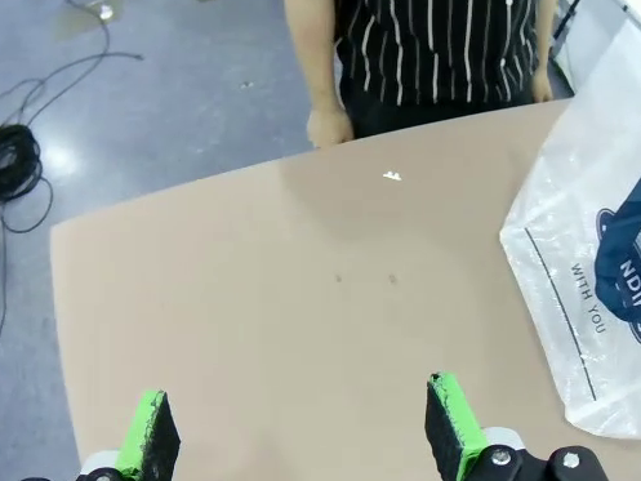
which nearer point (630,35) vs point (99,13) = point (630,35)
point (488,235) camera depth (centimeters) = 54.5
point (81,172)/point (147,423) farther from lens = point (81,172)
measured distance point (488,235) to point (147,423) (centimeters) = 50.4
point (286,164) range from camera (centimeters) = 59.1
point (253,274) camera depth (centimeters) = 52.2
